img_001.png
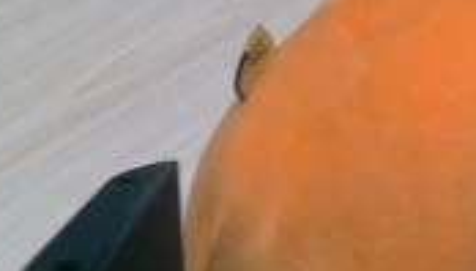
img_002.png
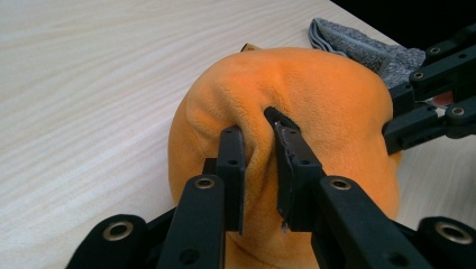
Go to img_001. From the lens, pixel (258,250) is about 94 mm away.
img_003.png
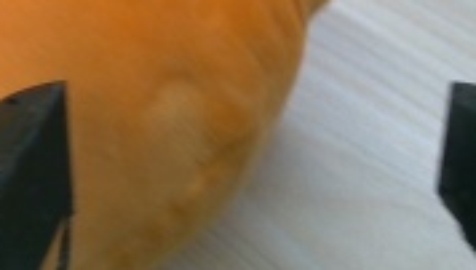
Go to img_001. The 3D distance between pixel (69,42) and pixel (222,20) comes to 70 mm.
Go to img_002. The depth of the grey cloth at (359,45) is 259 mm.
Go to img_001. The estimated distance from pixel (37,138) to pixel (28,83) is 33 mm.
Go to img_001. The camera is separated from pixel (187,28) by 279 mm.
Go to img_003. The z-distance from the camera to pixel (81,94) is 120 mm.
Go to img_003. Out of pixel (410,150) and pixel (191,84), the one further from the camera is pixel (410,150).
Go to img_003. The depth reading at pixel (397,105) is 212 mm.
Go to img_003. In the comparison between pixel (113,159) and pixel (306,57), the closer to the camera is pixel (113,159).
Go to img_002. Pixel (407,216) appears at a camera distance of 197 mm.
